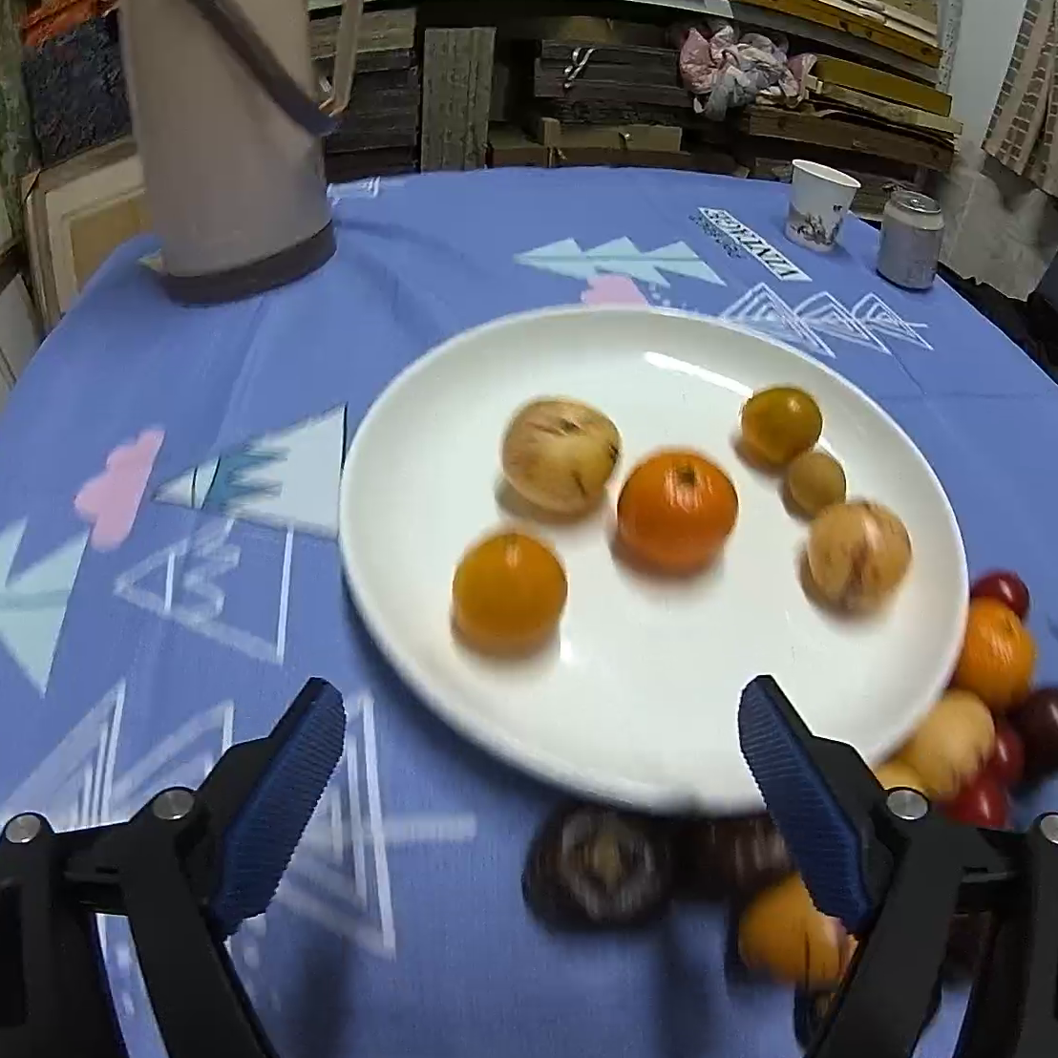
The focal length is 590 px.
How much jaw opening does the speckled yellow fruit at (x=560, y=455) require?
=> A grasp on the speckled yellow fruit at (x=560, y=455) requires a jaw opening of about 4.5 cm.
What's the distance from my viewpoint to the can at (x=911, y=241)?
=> From the lens, the can at (x=911, y=241) is about 42.8 cm away.
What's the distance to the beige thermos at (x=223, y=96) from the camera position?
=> The camera is separated from the beige thermos at (x=223, y=96) by 27.5 cm.
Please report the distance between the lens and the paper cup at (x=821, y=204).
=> The paper cup at (x=821, y=204) lies at roughly 46.4 cm from the camera.
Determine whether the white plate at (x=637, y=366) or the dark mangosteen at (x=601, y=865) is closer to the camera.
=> Of the two, the white plate at (x=637, y=366) and the dark mangosteen at (x=601, y=865), the one nearest the camera is the dark mangosteen.
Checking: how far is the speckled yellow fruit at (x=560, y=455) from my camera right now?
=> The z-distance from the camera to the speckled yellow fruit at (x=560, y=455) is 21.9 cm.
